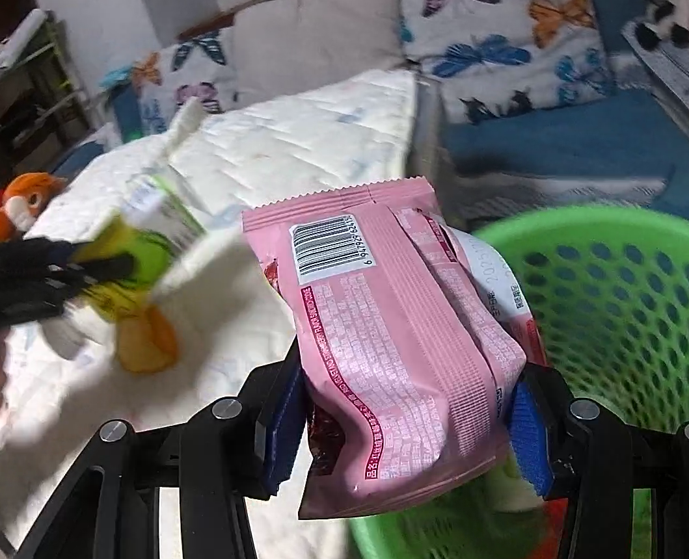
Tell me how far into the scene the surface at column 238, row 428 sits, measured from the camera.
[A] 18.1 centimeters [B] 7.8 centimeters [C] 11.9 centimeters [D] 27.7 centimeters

B

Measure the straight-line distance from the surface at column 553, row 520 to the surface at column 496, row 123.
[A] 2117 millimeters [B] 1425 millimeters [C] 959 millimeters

C

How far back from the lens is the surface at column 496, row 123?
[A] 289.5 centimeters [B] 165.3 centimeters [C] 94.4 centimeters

C

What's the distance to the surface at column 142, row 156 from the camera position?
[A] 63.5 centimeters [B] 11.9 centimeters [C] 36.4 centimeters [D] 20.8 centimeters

A

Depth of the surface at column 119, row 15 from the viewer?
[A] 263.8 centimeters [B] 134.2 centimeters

B

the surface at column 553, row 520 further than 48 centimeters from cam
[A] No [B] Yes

A

